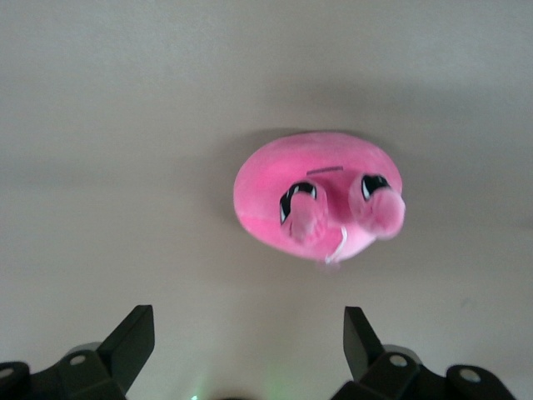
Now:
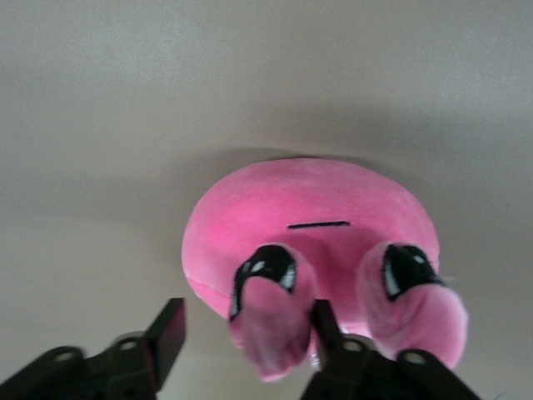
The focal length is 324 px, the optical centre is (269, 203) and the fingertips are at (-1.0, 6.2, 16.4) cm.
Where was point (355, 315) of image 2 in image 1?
[349, 218]
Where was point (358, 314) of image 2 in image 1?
[351, 217]
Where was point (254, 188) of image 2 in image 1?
[282, 153]
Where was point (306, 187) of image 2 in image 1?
[315, 149]
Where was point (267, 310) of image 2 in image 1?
[305, 207]
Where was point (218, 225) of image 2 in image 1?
[262, 177]
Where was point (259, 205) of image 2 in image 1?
[287, 162]
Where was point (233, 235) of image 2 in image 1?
[273, 182]
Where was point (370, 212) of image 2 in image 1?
[354, 161]
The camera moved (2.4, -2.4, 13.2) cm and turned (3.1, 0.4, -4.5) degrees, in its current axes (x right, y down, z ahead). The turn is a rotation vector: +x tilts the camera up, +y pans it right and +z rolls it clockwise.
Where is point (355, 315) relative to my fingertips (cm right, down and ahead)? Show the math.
Match in image 1: (349, 218)
Lens distortion: small
With the camera's turn undone = (349, 218) rotated by (-3.1, -0.4, 4.5) degrees = (345, 242)
Parallax in y = 242 - 315 = -73 px
Pixels from centre = 242 - 203 = 39 px
Depth = (focal length × move down - pixels from centre × move ahead) / parallax = (324 × (-2.4) - 39 × 13.2) / (-73) = (-777.6 - 514.8) / (-73) = -1292.4 / (-73) = 17.7 cm
Right of the camera = (x - centre x) × depth / focal length = (355 - 269) × 17.7 / 324 = 4.7 cm
Down from the camera = (y - centre y) × depth / focal length = (315 - 203) × 17.7 / 324 = 6.1 cm
Offset = (right, down, depth) - fingertips = (4.7, 6.1, 17.7) - (-1.0, 6.2, 16.4) = (5.7, -0.1, 1.3) cm
Between the fingers? no
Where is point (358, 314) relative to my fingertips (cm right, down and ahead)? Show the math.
Match in image 1: (351, 217)
Lens distortion: small
With the camera's turn undone = (351, 217) rotated by (-3.1, -0.4, 4.5) degrees = (347, 241)
Parallax in y = 241 - 314 = -73 px
Pixels from centre = 241 - 203 = 38 px
Depth = (focal length × move down - pixels from centre × move ahead) / parallax = (324 × (-2.4) - 38 × 13.2) / (-73) = (-777.6 - 501.6) / (-73) = -1279.2 / (-73) = 17.5 cm
Right of the camera = (x - centre x) × depth / focal length = (358 - 269) × 17.5 / 324 = 4.8 cm
Down from the camera = (y - centre y) × depth / focal length = (314 - 203) × 17.5 / 324 = 6.0 cm
Offset = (right, down, depth) - fingertips = (4.8, 6.0, 17.5) - (-1.0, 6.2, 16.4) = (5.8, -0.2, 1.1) cm
Between the fingers? no
